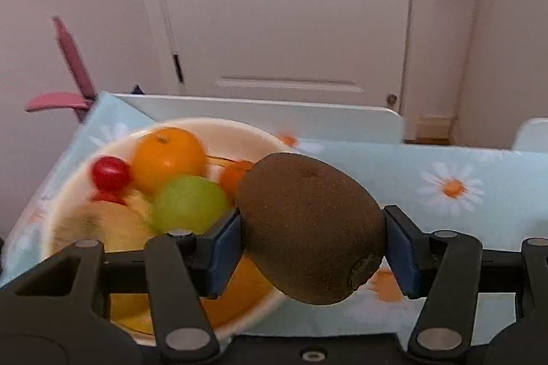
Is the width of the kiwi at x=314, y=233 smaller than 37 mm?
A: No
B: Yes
A
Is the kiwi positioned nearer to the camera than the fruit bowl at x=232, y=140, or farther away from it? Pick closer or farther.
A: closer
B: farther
A
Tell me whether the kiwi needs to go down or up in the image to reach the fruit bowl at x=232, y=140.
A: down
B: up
B
